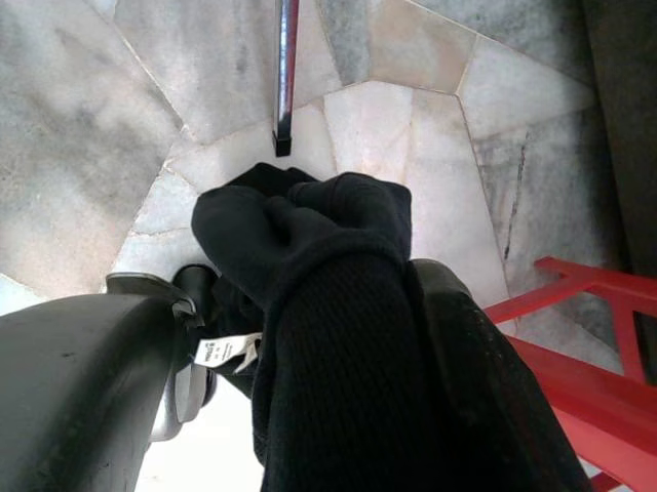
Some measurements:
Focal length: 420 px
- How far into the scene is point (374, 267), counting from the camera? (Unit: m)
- Close to 0.072 meters.
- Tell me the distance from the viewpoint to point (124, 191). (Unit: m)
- The depth is 0.570 meters.
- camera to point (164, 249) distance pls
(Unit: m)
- The depth is 0.588 meters.
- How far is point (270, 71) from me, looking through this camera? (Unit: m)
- Somewhere near 0.611 meters.
